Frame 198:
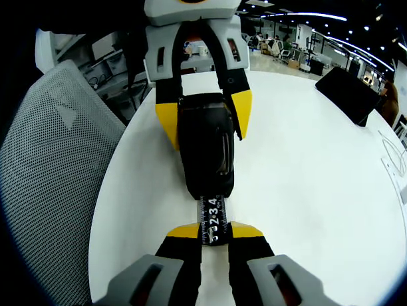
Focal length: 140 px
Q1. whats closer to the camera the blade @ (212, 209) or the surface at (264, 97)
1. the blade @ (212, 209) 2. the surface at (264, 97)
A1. 1

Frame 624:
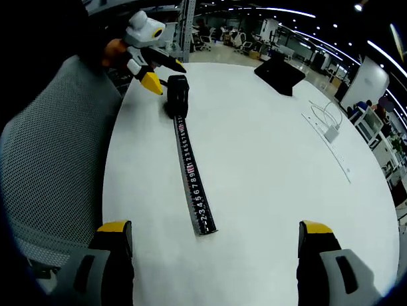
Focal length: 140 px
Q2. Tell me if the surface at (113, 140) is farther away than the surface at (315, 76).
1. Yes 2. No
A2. 2

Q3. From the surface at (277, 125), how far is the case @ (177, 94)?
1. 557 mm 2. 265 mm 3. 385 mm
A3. 2

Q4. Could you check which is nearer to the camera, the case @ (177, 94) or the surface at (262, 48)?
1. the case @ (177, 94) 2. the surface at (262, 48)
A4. 1

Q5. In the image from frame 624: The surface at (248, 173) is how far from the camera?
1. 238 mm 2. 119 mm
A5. 1

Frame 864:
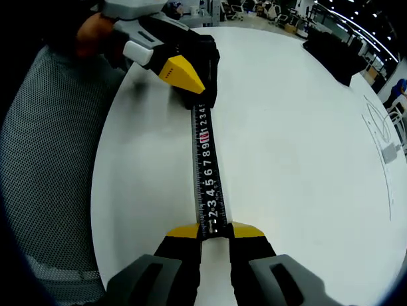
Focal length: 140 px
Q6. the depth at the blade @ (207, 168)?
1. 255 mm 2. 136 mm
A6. 2

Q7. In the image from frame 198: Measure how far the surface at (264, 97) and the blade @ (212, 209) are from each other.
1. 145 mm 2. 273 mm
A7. 2

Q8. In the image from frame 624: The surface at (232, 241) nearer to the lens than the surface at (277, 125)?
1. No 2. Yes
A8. 2

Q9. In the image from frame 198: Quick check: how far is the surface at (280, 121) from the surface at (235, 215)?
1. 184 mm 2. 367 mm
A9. 1

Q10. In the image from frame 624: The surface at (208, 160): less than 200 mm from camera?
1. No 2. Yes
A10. 1

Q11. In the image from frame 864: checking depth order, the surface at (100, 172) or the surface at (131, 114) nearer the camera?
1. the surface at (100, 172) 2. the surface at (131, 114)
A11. 1

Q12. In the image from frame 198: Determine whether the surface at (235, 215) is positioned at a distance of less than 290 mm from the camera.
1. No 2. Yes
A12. 2

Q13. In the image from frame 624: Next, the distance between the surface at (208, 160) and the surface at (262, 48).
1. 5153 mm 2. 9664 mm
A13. 1

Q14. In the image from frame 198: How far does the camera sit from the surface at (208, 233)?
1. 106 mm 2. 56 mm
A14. 1

